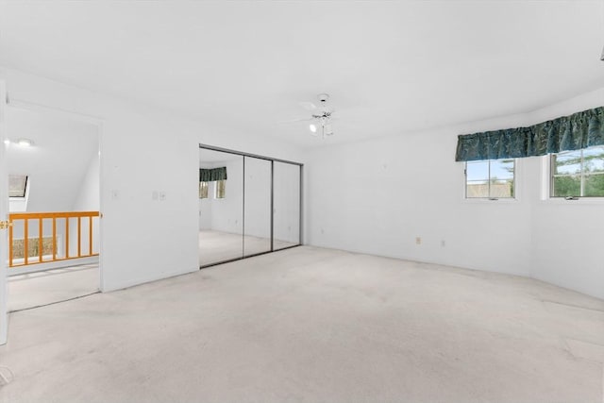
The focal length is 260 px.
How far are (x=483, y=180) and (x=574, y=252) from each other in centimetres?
144

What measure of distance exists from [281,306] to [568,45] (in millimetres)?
3447

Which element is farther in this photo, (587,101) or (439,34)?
(587,101)

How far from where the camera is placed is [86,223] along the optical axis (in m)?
4.90

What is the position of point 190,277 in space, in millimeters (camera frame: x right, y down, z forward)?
(-1628, 1099, 3744)

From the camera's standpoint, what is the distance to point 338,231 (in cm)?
583

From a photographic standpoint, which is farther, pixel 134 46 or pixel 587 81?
pixel 587 81

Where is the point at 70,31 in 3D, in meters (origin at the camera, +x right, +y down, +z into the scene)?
(-1.75, -1.29, 1.95)

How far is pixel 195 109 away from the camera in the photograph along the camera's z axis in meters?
3.60

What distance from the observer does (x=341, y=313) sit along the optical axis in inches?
101

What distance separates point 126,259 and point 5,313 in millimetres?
1380

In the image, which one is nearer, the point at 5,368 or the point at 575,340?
the point at 5,368

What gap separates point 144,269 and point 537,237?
5498 mm

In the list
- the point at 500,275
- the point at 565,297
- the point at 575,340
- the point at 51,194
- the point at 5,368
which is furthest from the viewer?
the point at 51,194

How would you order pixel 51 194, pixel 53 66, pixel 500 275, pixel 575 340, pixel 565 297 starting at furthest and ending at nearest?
pixel 51 194
pixel 500 275
pixel 565 297
pixel 53 66
pixel 575 340

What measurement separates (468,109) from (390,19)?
2.52 m

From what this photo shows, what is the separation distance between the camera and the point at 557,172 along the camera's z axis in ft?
11.6

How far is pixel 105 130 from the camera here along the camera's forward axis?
10.3ft

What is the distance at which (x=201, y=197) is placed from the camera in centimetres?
475

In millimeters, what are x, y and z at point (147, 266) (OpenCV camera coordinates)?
(-2097, 885, 3496)

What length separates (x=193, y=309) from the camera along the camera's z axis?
263cm

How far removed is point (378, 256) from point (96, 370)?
4.50 meters

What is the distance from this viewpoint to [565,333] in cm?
219
